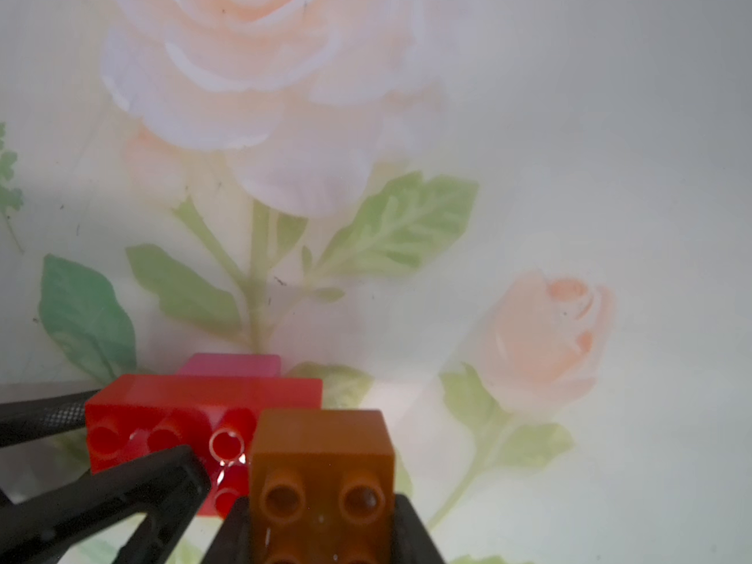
Measured at the fingertips, my distance to the orange-brown brick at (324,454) is 2 cm.
